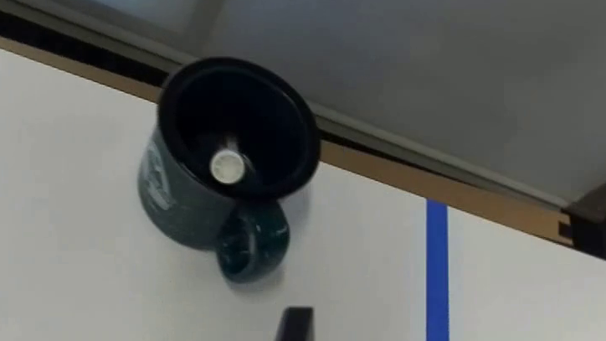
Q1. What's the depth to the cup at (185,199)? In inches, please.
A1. 14.8 inches

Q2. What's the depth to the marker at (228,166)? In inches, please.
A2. 13.7 inches

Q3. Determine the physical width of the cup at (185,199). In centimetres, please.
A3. 9.1 centimetres

